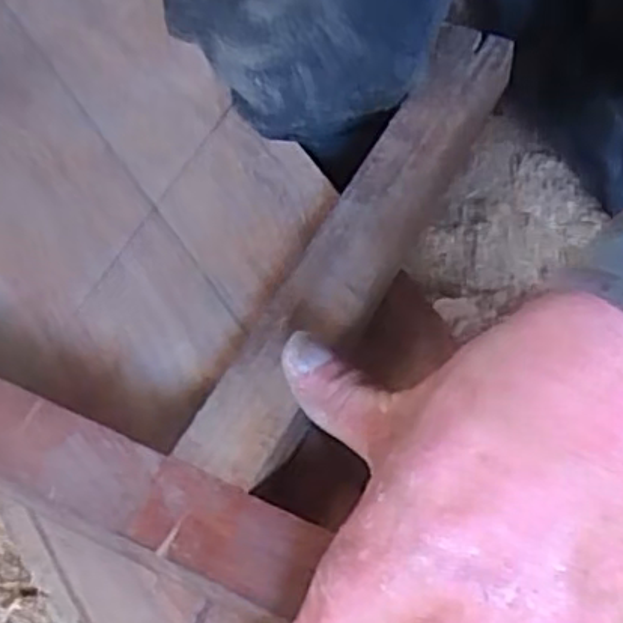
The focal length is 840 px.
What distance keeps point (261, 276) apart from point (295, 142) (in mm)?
77

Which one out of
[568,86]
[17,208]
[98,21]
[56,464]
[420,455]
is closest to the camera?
[420,455]

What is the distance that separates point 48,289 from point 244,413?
119 mm

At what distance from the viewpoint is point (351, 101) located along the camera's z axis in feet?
1.149

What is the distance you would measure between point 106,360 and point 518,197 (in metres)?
0.366

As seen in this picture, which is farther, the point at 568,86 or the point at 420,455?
the point at 568,86

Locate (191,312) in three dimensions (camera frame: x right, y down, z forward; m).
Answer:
(-0.049, 0.000, 0.349)

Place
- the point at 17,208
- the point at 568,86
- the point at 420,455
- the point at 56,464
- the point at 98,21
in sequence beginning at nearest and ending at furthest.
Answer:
the point at 420,455
the point at 56,464
the point at 17,208
the point at 98,21
the point at 568,86

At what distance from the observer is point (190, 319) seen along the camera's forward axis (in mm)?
346

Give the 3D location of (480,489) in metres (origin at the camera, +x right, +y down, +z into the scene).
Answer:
(0.040, 0.042, 0.197)

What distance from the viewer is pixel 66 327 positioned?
1.144 ft

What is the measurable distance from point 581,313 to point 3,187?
0.292 meters

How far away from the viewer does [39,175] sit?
0.397 m

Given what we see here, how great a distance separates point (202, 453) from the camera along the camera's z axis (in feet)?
0.936

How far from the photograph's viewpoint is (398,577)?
204 mm

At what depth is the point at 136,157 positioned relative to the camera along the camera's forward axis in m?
0.402

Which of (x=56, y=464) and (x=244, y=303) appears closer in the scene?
(x=56, y=464)

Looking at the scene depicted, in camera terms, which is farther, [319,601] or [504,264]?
[504,264]

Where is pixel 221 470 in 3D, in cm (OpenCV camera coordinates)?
(-3.0, 5.3, 28.1)

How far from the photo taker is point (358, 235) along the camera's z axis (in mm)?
334

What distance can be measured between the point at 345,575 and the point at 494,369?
64mm

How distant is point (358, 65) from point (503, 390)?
0.165 meters

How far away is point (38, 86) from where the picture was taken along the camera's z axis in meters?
0.432
